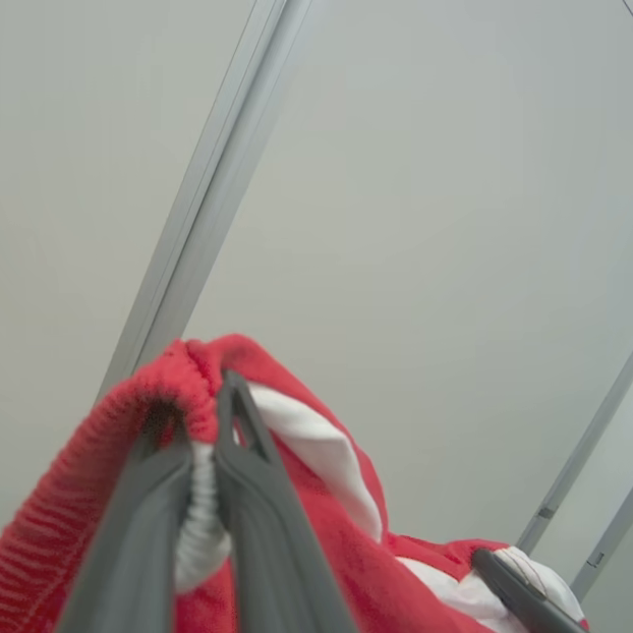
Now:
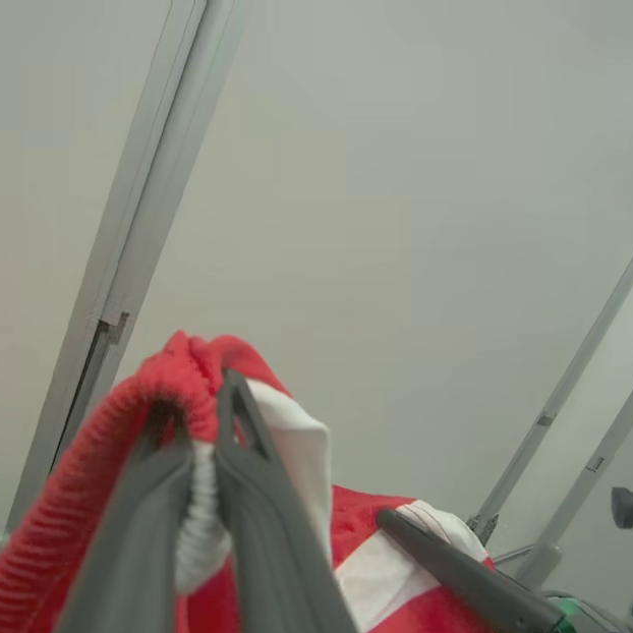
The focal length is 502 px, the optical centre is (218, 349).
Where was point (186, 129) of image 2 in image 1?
[196, 289]
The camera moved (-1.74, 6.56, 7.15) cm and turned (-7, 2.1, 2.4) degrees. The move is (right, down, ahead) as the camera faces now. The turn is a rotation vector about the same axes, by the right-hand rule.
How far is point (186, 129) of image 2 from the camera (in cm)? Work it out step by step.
Match in image 1: (196, 289)
Lens distortion: small
Without the rotation = (196, 289) rotated by (7, -2.1, -2.4) degrees = (173, 227)
Parallax in y = 227 - 129 = 98 px
Pixels from centre = 227 - 349 = -122 px
Depth = (focal length × move down - pixels from centre × move ahead) / parallax = (502 × 6.56 - (-122) × 7.15) / 98 = (3293.12 - (-872.3)) / 98 = 4165.42 / 98 = 42.5 cm
